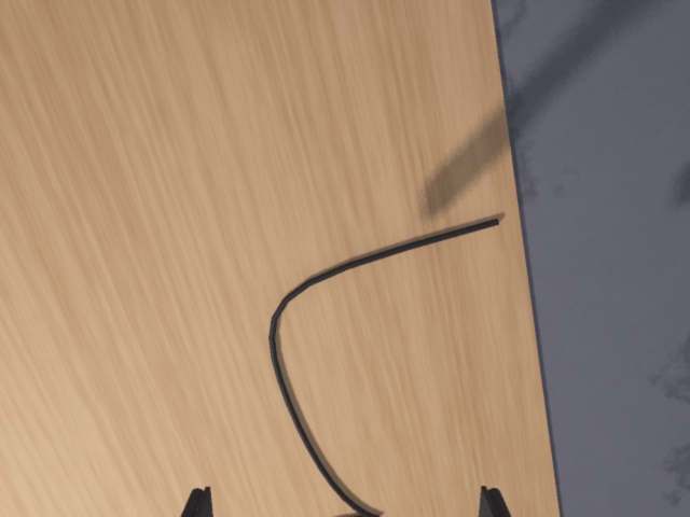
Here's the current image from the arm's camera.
I want to know how far the point at column 219, row 506 is from the camera.
I'd estimate 0.255m.

quick q: the point at column 159, row 433 under 0.1m from the cam? (Y/N)
N

Compute the norm of the vector from the point at column 622, row 431 to the point at column 442, row 369.
Around 0.114m, point to point.

Find the distance between the point at column 93, row 133 and the point at column 513, row 24.
~0.193m

Please tell me the depth of the point at column 442, row 369 as seen from the camera.
Its depth is about 0.235m.

